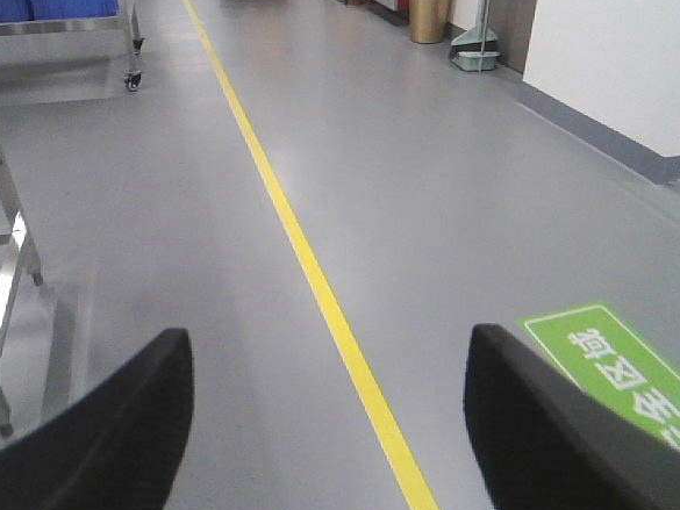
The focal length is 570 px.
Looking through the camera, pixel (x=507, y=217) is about 208 cm away.
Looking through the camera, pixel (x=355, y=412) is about 136 cm away.
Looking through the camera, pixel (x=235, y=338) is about 155 cm away.
